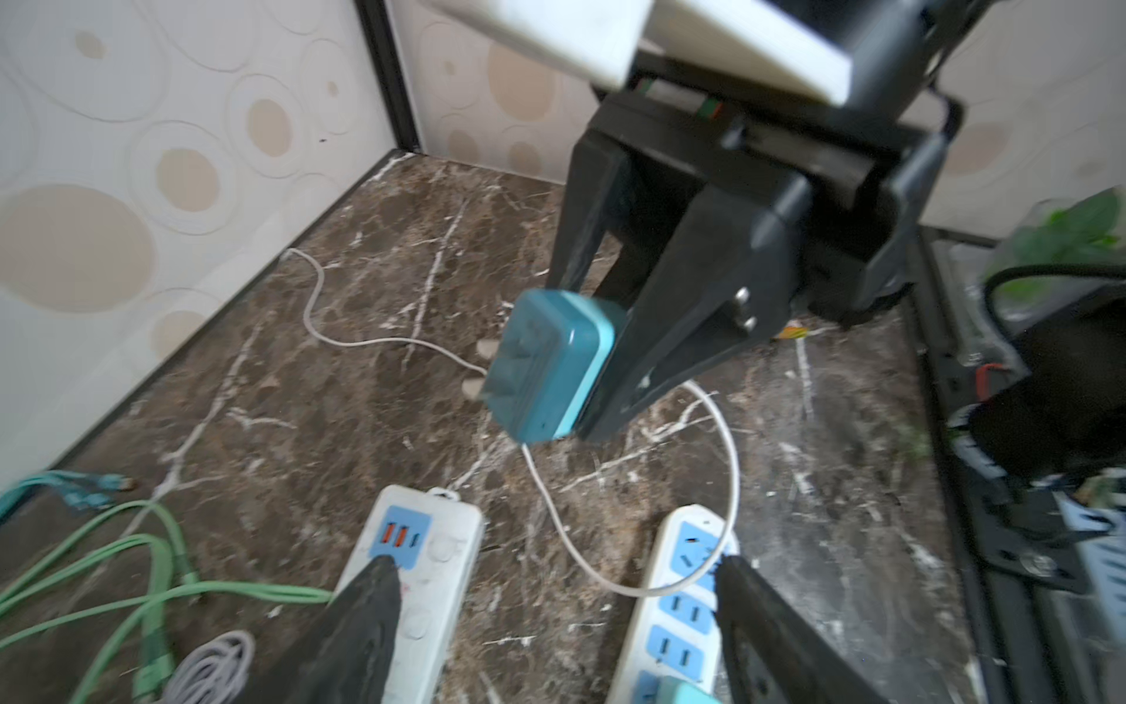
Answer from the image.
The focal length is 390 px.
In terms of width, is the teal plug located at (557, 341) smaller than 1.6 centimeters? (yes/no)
No.
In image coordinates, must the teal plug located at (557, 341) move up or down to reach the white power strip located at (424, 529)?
Down.
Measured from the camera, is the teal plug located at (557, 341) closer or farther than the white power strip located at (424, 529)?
Closer.
